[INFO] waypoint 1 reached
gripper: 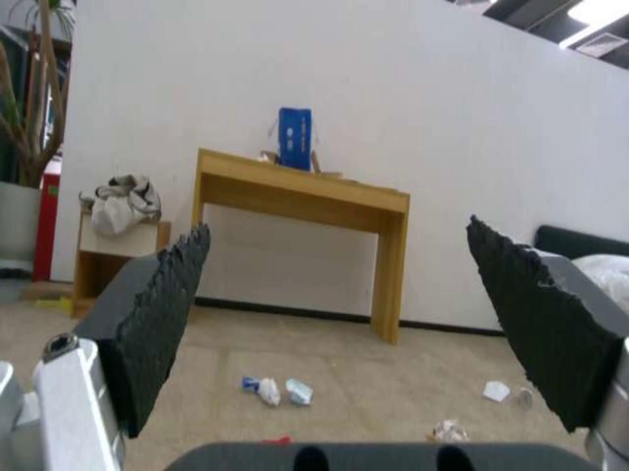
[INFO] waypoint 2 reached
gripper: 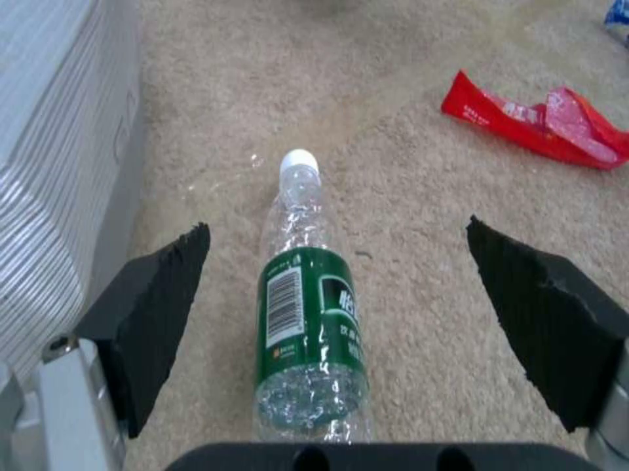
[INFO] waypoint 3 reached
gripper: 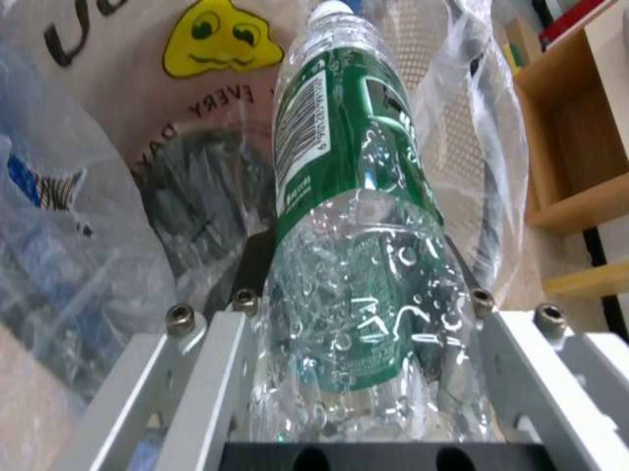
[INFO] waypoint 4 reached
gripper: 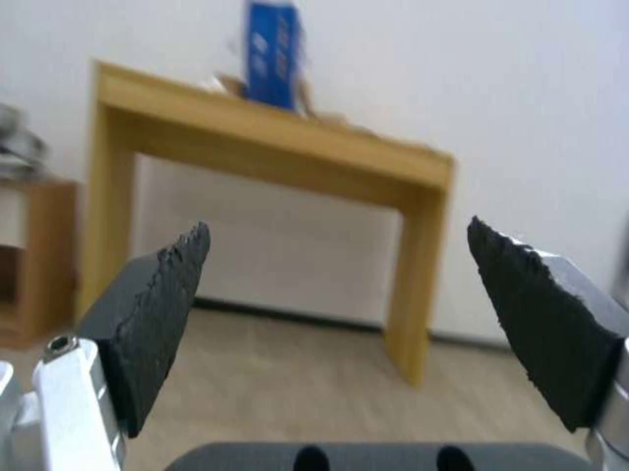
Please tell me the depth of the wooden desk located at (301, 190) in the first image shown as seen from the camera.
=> The estimated depth of the wooden desk located at (301, 190) in the first image shown from the camera is 2.00 m.
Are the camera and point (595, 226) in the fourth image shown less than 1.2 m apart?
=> No.
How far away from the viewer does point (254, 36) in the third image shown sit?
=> As far as I can tell, point (254, 36) in the third image shown is 0.26 m from the camera.
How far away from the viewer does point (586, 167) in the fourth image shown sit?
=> The camera depth at point (586, 167) in the fourth image shown is 1.89 m.
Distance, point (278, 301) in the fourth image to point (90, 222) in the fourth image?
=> As the crow flies, point (278, 301) in the fourth image to point (90, 222) in the fourth image is 0.89 m.
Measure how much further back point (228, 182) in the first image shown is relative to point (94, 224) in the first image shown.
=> The offset in depth of point (228, 182) in the first image shown relative to point (94, 224) in the first image shown is 0.51 m.
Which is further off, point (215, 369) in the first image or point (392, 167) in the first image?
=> Depth comparison of point (215, 369) in the first image and point (392, 167) in the first image: the farther is point (392, 167) in the first image.
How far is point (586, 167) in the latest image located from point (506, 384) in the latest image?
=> The real-world distance between point (586, 167) in the latest image and point (506, 384) in the latest image is approximately 1.14 m.
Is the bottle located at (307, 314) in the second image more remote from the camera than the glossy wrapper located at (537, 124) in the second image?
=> No.
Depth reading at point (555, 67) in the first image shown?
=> The depth of point (555, 67) in the first image shown is 2.92 m.
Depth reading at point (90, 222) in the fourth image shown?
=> Point (90, 222) in the fourth image shown is at a depth of 1.15 m.
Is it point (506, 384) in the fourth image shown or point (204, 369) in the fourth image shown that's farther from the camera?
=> Measured from the camera, the farther of point (506, 384) in the fourth image shown and point (204, 369) in the fourth image shown is point (506, 384) in the fourth image shown.
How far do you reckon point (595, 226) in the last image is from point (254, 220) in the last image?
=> The distance separating point (595, 226) in the last image and point (254, 220) in the last image is roughly 2.04 m.
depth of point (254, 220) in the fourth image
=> The distance from the camera to point (254, 220) in the fourth image is 1.66 m.
